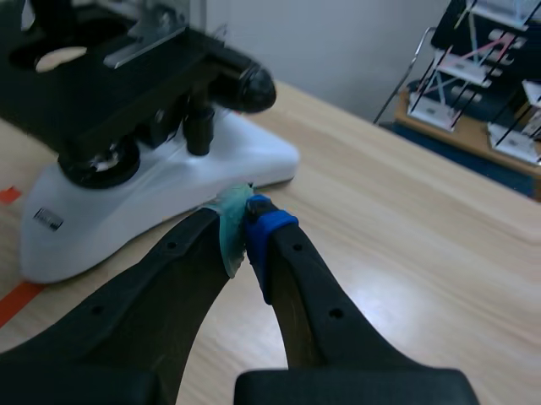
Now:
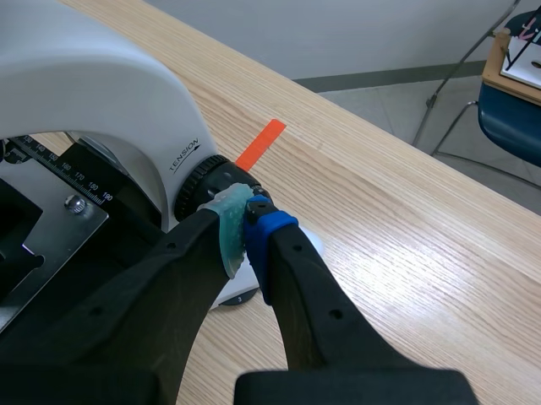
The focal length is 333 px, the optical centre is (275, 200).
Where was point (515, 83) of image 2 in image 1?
[417, 122]
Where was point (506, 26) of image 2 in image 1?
[407, 86]
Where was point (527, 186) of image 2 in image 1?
hidden
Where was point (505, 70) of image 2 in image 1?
[409, 113]
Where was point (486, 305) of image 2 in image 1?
[420, 209]
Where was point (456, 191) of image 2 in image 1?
[388, 143]
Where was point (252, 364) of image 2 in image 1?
hidden
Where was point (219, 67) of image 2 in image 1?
hidden
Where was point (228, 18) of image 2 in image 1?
hidden
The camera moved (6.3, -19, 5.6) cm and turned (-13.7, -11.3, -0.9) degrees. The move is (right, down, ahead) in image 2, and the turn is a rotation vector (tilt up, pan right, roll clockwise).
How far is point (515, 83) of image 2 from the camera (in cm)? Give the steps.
Match in image 1: (417, 122)
Lens distortion: small
With the camera's turn undone = (417, 122) rotated by (13.7, 11.3, 0.9) degrees = (525, 18)
Parallax in y = 18 - 83 = -65 px
Pixels from centre = 18 - 200 = -182 px
Depth = (focal length * move down - pixels from centre * move ahead) / parallax = (333 * (-19) - (-182) * 5.6) / (-65) = (-6327 - (-1019.2)) / (-65) = -5307.8 / (-65) = 81.7 cm
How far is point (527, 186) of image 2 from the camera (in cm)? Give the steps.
Match in image 1: hidden, so can't triangulate
Depth ~ 118.3 cm
